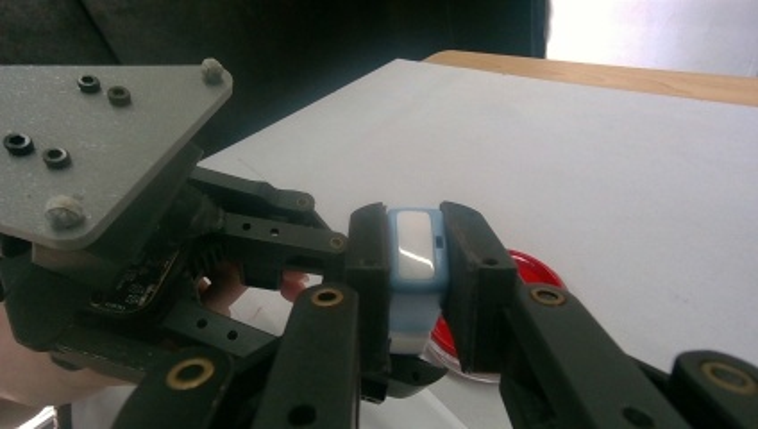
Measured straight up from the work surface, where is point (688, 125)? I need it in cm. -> 0.0 centimeters
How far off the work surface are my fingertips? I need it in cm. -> 11.4 centimeters
